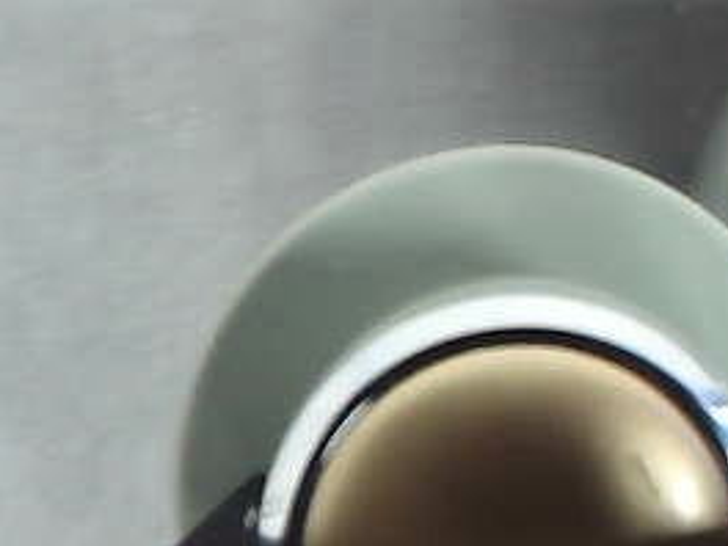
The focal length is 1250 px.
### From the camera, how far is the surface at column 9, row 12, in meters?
approx. 0.487 meters

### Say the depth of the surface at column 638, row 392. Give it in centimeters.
approx. 10.2 centimeters

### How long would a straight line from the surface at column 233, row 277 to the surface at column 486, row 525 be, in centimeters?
approx. 35.7 centimeters

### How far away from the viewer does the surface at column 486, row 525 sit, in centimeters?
approx. 10.3 centimeters

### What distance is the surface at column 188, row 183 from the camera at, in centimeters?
approx. 46.3 centimeters

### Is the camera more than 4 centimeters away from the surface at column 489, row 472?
yes

